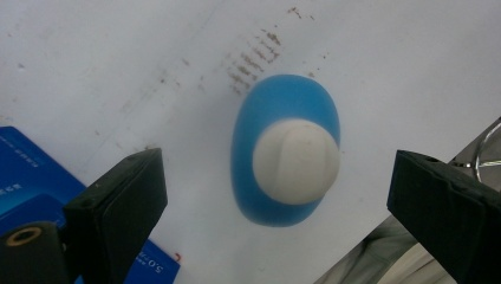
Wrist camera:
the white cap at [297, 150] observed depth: 83 mm
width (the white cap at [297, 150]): 30 mm
